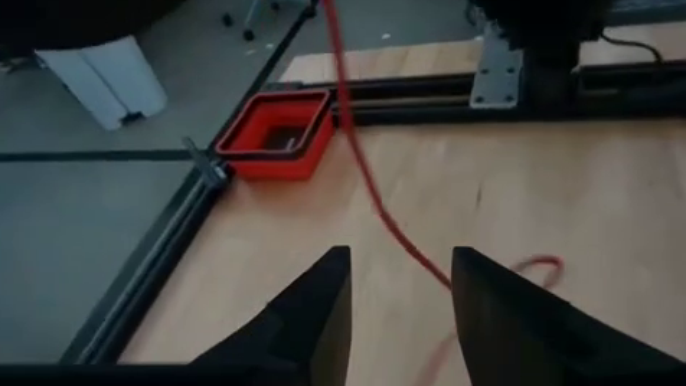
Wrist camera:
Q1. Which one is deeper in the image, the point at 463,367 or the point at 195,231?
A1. The point at 195,231

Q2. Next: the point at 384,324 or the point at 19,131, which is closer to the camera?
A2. The point at 384,324

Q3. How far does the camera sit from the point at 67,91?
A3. Roughly 3004mm

